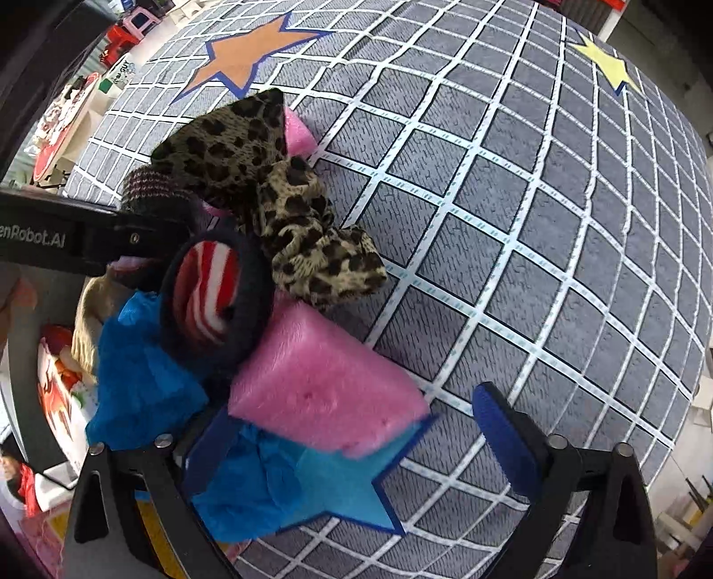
Which is nearer to us in this shot, the grid mat near (535, 267) or point (226, 190)?

point (226, 190)

Determine whether the red-striped roll near (210, 294) is located at a distance greater than 4.6 centimeters from the camera. Yes or no?

Yes.

Depth reading at the blue star near (352, 490) (centimeters)? Leave out the unit.

13.1

Estimate the distance between the camera and the leopard cloth near (276, 209). (Unit: centimeters) Leave out the unit.

7.7

Point (281, 238) closer than 20 centimeters to the lens? Yes or no?

Yes.

What is the depth value of point (460, 341) (centimeters)? Leave out the unit.

12.7

